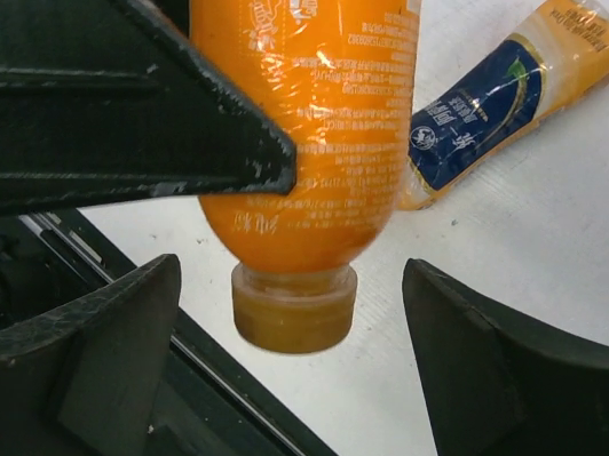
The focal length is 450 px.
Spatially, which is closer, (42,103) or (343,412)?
(42,103)

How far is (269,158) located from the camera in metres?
0.099

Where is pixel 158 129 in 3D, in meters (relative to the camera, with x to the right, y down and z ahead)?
(-0.030, -0.020, 0.091)

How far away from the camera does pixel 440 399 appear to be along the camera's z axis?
0.112 metres

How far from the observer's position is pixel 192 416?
0.437 meters

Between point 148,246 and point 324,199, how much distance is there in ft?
1.220

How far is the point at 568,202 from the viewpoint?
339mm

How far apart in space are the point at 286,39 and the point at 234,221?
0.046m

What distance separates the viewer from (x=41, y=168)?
0.293 ft

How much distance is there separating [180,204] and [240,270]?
1.030ft

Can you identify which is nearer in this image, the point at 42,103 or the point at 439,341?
the point at 42,103

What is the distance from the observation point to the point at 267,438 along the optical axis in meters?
0.421

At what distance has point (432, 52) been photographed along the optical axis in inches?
14.14

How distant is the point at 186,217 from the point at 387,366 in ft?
0.743

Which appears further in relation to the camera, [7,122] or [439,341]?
[439,341]

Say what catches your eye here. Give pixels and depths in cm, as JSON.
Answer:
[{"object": "table", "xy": [543, 233], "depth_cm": 34.5}]

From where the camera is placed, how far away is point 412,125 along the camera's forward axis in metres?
0.318

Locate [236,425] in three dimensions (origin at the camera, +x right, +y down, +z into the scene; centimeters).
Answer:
(-6.4, 18.5, 42.7)
